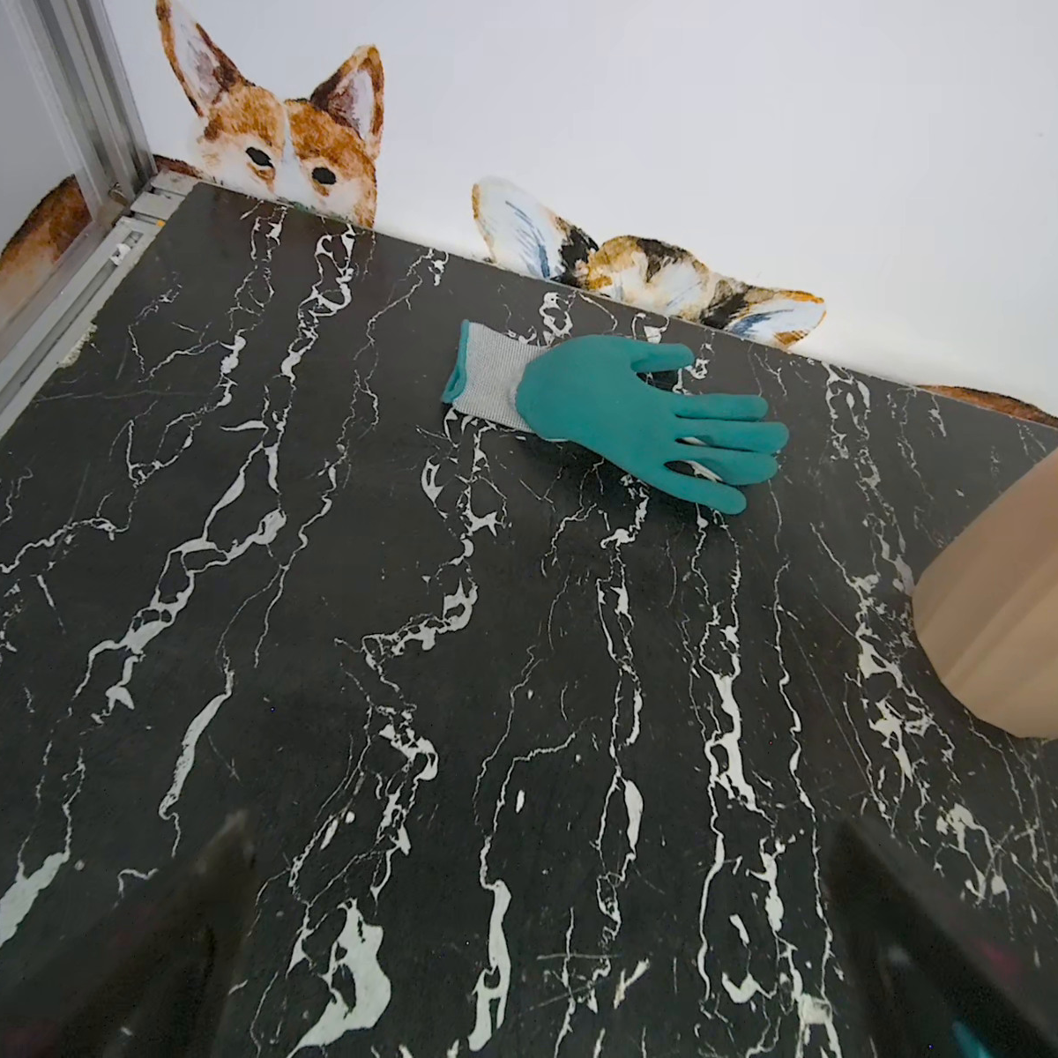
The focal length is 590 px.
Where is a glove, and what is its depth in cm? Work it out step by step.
Position in the image: (570, 391)
Edges: (462, 335), (773, 457)
Size in the image = √((773 - 462)² + (457 - 335)²) = 334 px
Physical size ≈ 21.4 cm
Depth = focal length · physical size / size in the image = 590 · 21.4 / 334 = 37.8 cm
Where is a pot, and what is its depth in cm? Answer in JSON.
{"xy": [1046, 648], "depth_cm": 28.0}
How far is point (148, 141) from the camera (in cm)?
44.4
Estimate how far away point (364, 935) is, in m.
0.23
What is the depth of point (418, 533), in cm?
32.6
